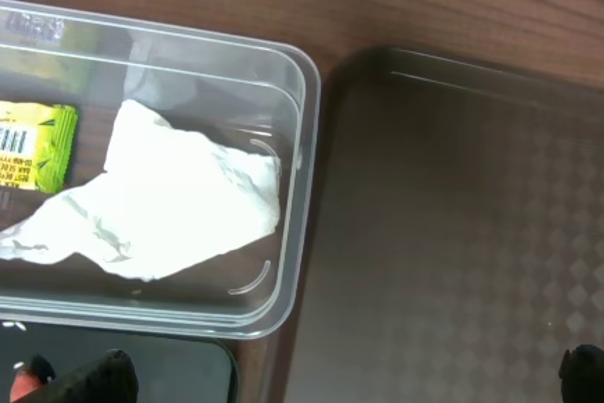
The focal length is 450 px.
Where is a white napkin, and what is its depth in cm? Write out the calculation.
Location: (178, 204)
Edge pixels: (117, 273), (138, 102)
Size in pixels = √((138 − 117)² + (273 − 102)²) = 172 px
Real size ≈ 10.3 cm
Depth = focal length × real size / size in pixels = 450 × 10.3 / 172 = 26.9 cm
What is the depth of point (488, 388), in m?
0.284
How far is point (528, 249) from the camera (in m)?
0.304
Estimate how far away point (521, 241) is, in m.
0.305
